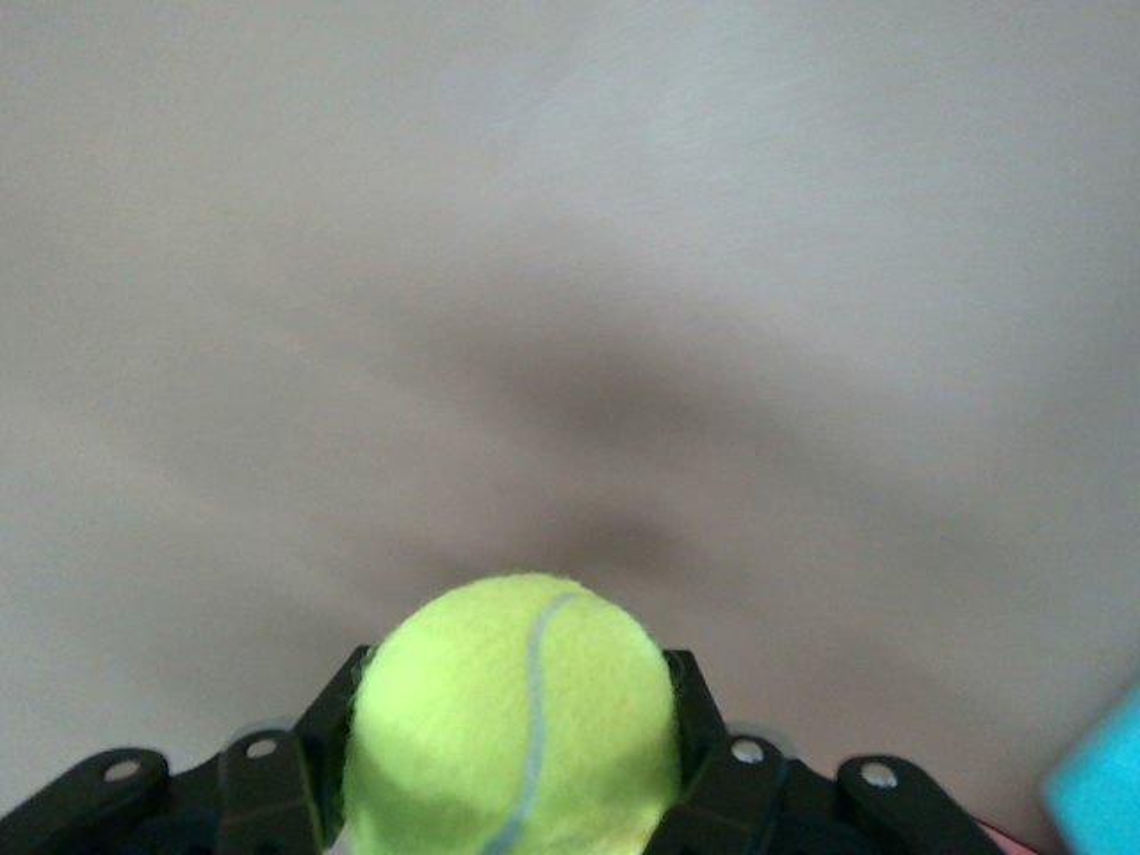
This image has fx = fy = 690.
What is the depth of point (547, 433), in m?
0.237
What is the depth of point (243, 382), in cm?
24.2
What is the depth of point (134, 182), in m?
0.226
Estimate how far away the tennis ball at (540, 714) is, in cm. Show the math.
True size: about 5.9 cm
Edges: (353, 714), (672, 714)
Size in the image = 672 - 353 = 319 px
Distance from the camera = focal length * true size / size in the image = 690 * 5.9 / 319 = 12.8 cm
